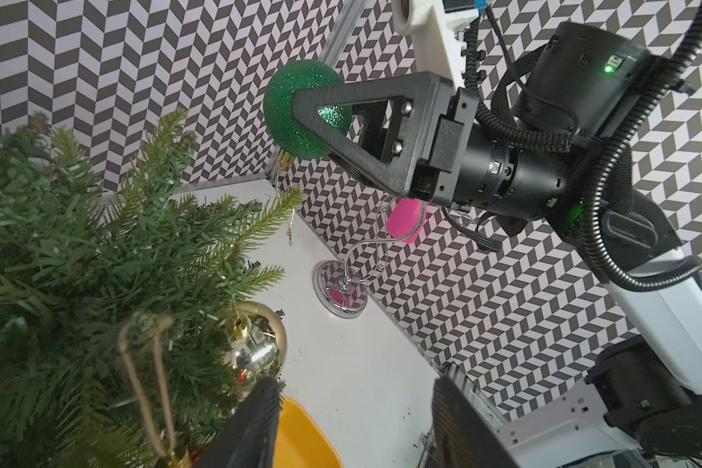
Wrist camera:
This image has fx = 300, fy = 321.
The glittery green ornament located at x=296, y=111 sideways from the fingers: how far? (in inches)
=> left: 0.8
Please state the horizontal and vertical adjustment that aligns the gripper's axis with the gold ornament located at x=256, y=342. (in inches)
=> left: 1.8, down: 2.3
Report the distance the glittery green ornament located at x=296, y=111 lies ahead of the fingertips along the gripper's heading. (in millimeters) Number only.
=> 112
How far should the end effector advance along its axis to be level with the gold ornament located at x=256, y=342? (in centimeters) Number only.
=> 6.3
